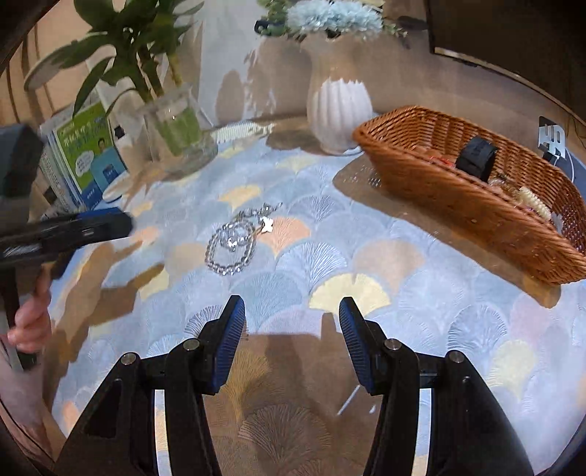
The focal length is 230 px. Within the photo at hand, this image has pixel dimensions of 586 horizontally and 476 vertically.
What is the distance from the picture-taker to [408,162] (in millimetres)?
153

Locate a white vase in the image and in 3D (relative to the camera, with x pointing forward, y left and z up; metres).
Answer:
(339,106), at (0.237, -0.058, 0.169)

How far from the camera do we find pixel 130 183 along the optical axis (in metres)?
0.41

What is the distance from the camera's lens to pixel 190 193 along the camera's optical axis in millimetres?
307

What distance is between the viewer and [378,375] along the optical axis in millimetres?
65

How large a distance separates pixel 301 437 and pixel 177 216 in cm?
28.2

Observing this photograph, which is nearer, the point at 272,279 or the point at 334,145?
the point at 272,279

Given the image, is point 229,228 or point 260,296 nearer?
point 260,296

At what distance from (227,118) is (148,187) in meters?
0.21

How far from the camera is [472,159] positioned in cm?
13.1

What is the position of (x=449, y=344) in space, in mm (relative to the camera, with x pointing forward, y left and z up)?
(113, -106, -68)

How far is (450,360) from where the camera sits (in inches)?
2.38

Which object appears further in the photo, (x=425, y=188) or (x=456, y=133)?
(x=456, y=133)

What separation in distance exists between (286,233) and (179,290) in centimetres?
11.6

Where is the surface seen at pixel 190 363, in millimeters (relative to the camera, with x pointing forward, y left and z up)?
(65, 36, -42)

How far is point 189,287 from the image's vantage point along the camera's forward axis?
0.19 metres

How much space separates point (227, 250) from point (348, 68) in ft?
0.85

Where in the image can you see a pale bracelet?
(535,203)

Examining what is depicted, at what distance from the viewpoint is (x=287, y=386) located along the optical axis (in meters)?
0.12

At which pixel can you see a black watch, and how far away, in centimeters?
(476, 157), 12.9 centimeters
